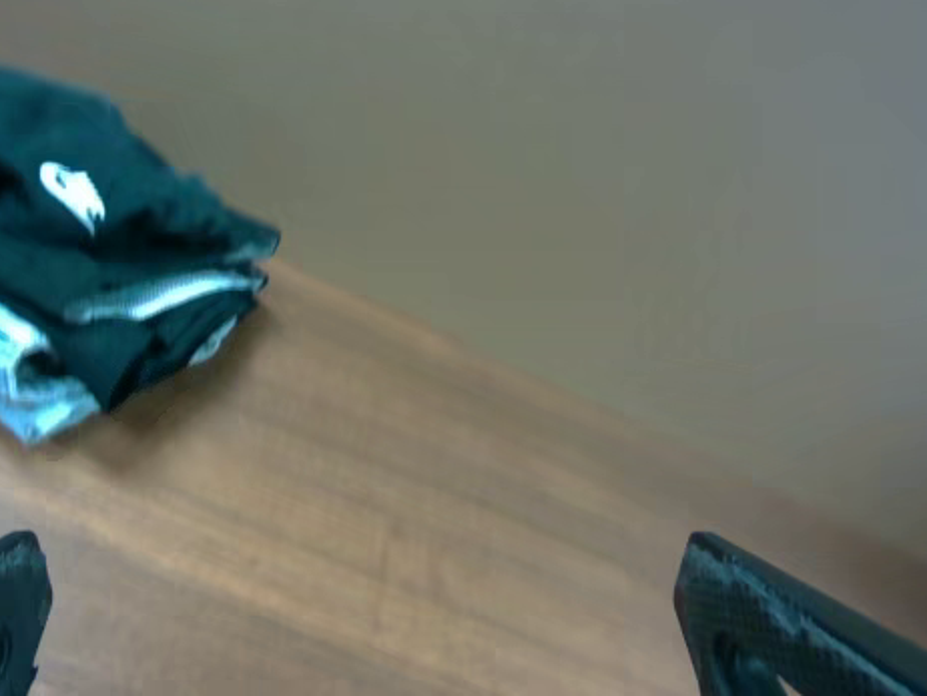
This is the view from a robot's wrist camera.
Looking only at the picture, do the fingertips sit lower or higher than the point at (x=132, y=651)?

Higher.

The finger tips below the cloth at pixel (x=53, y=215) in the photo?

Yes.

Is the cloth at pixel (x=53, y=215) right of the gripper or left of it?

Left.

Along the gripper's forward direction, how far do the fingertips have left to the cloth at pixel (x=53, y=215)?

0.280 metres.

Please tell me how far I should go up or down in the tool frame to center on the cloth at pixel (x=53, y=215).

0.026 metres down.

